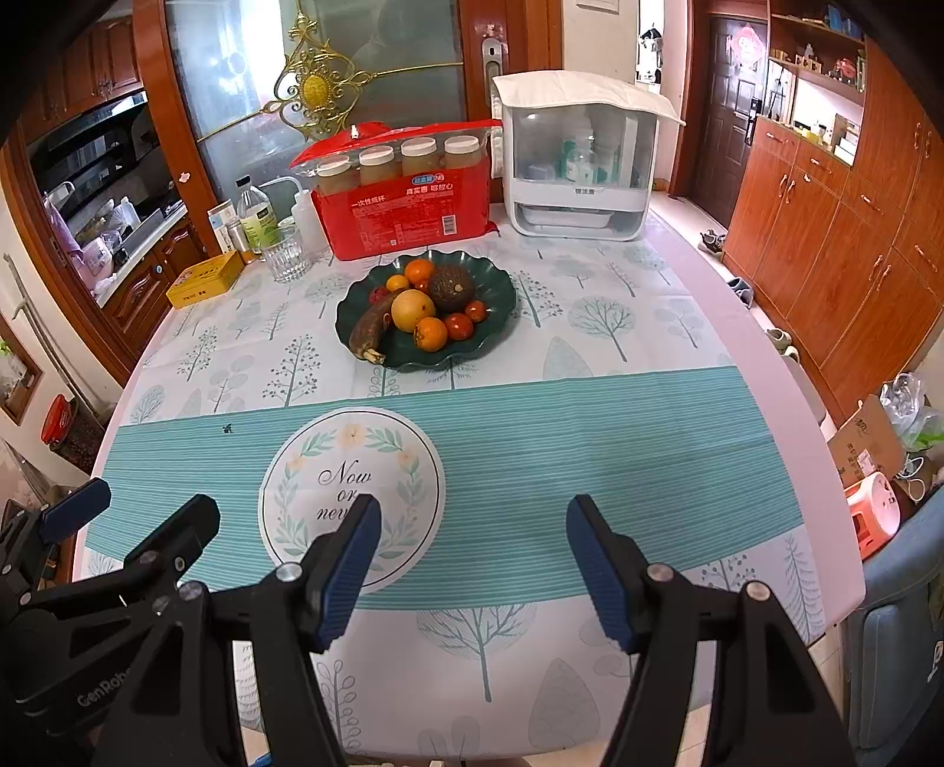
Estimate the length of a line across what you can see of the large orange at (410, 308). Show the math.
True size: about 5.2 cm
Opposite edges: (394, 322), (427, 295)
Size in pixels = sqrt((427 - 394)^2 + (322 - 295)^2) = 43 px
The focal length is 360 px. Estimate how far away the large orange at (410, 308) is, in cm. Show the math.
Distance from the camera = focal length * true size / size in pixels = 360 * 5.2 / 43 = 43.5 cm
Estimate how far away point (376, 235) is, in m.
0.549
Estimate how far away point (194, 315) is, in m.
0.561
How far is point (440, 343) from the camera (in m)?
0.414
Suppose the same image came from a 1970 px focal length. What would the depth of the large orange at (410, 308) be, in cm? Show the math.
Distance from the camera = focal length * true size / size in pixels = 1970 * 5.2 / 43 = 238.2 cm
